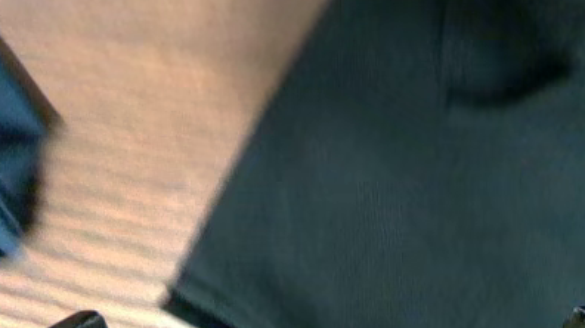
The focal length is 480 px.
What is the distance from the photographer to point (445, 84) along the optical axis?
186mm

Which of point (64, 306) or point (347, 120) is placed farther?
point (64, 306)

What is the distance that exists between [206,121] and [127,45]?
45mm

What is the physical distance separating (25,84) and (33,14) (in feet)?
0.097

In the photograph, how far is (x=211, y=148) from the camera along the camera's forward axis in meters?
0.201

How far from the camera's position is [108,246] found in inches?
8.27

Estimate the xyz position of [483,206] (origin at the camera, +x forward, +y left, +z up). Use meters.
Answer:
(0.186, -0.077, -0.017)

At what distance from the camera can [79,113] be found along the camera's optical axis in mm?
209

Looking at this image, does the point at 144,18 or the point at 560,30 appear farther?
the point at 144,18

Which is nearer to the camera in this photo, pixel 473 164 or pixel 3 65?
pixel 473 164

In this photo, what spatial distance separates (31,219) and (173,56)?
0.304ft

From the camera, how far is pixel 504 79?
183 mm

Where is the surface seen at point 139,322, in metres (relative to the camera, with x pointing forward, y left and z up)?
(0.210, 0.064, -0.068)

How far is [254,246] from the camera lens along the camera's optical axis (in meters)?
0.201

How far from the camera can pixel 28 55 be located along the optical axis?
210 millimetres

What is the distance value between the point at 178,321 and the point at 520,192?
0.497 feet

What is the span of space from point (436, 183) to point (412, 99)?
0.115ft

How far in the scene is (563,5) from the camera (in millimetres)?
178

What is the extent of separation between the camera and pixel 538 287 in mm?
185

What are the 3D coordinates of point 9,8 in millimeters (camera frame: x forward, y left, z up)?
(211, 118, 65)
